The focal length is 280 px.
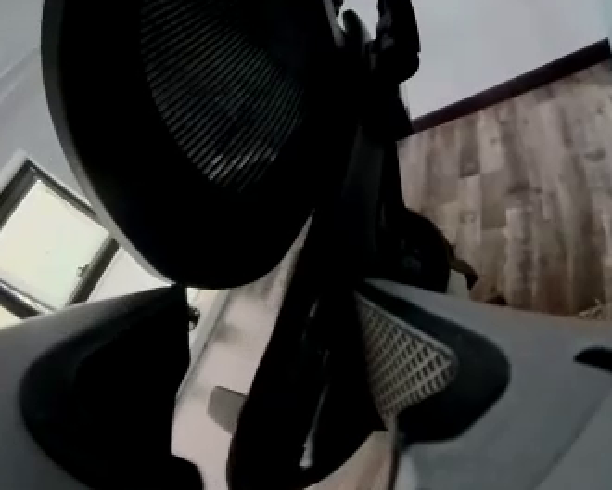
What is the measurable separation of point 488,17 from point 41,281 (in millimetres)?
3165

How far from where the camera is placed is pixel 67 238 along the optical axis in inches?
69.67

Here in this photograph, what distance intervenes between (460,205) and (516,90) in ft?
1.999

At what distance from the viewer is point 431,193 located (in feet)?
4.079

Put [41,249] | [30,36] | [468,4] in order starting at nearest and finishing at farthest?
[468,4] < [30,36] < [41,249]

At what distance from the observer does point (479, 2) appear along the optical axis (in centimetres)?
73.9

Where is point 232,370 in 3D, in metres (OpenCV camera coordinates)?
(-0.426, 0.787, 1.727)

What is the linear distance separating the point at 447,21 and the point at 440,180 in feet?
2.303

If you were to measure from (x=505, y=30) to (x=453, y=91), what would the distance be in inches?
14.74

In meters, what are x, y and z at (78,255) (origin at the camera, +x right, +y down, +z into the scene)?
(-1.756, 0.193, 1.857)

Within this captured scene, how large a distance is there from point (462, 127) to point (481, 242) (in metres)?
0.618

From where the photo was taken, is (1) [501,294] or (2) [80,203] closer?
(1) [501,294]

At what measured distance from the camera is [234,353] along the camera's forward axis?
1809mm

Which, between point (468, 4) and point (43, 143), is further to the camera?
point (43, 143)

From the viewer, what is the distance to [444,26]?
0.878m

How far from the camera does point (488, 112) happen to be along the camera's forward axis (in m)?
1.125

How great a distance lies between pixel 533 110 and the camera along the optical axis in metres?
0.947

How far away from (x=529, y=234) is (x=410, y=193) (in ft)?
1.922

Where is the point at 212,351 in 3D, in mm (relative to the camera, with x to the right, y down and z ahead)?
(-640, 786, 1989)

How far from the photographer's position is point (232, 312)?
6.830 ft

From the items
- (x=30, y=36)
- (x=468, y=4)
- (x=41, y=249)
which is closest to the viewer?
(x=468, y=4)

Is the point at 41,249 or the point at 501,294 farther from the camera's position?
the point at 41,249

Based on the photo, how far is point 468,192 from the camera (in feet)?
3.603
